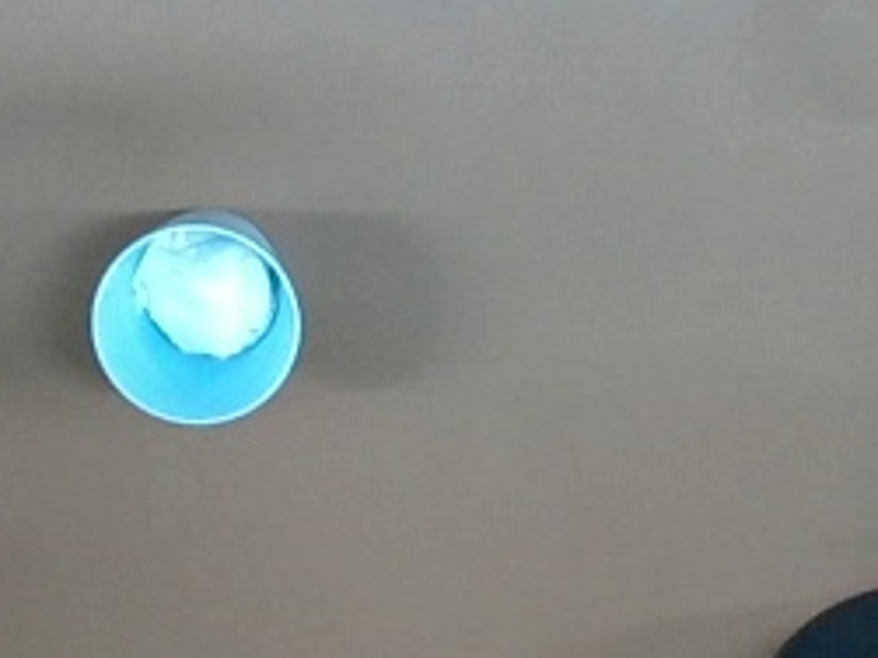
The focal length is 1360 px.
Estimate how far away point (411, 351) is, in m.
0.589
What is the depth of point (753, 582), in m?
0.629
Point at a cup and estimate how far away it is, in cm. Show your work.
Position in the image: (197, 390)
Edge pixels: (106, 374), (286, 274)
Size in pixels = √((286 - 106)² + (374 - 274)²) = 206 px
Physical size ≈ 8.4 cm
Distance = focal length · physical size / size in pixels = 1360 · 8.4 / 206 = 55.5 cm
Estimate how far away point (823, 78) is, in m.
0.570
